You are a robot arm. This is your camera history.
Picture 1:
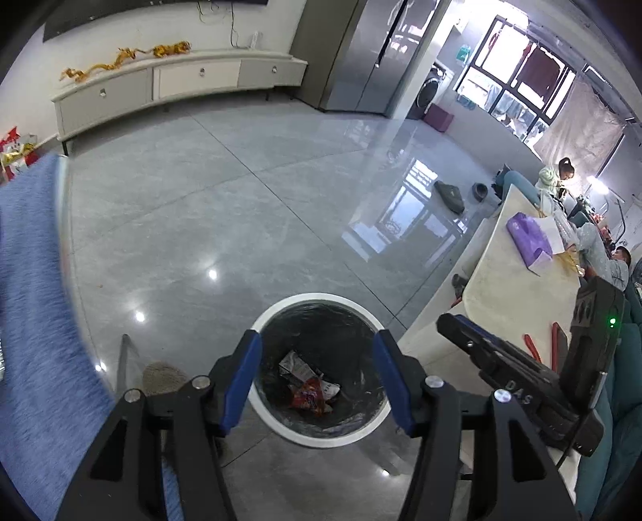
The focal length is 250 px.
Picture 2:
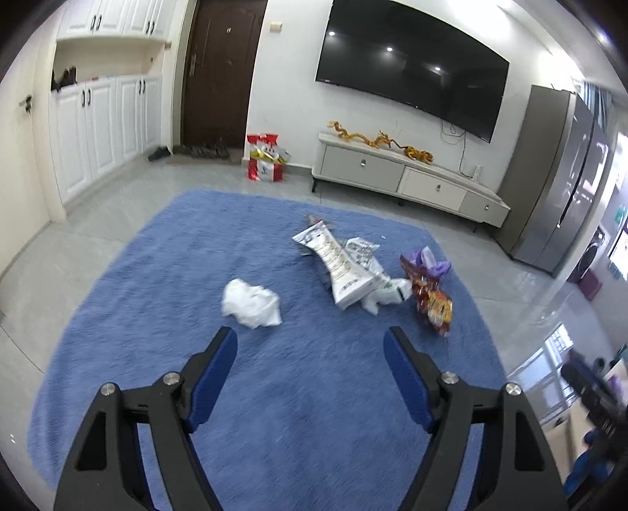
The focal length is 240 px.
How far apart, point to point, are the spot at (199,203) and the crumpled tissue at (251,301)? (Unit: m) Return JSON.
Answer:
{"result_m": 0.29}
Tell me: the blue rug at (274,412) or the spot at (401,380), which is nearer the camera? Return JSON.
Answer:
{"result": "spot at (401,380)"}
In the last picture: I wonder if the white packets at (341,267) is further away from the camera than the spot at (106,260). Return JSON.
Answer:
{"result": false}
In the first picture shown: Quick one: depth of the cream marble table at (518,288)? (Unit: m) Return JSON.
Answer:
{"result_m": 0.35}
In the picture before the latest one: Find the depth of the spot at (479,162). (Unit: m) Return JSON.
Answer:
{"result_m": 2.70}
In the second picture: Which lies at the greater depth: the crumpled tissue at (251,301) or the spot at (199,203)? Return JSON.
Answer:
{"result": "spot at (199,203)"}
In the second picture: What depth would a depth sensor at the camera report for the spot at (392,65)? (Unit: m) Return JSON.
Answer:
{"result_m": 1.23}
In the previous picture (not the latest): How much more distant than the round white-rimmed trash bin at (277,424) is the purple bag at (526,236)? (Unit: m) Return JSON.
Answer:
{"result_m": 0.16}
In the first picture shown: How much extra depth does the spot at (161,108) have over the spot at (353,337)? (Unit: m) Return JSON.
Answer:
{"result_m": 0.72}
